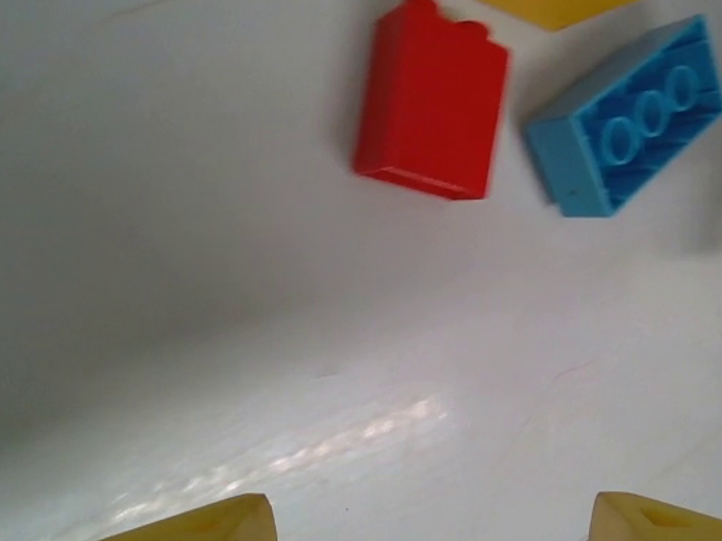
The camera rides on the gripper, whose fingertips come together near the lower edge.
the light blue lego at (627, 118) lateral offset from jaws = 56 mm to the right.
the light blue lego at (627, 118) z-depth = 158 mm.
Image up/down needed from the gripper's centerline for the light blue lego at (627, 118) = Up.
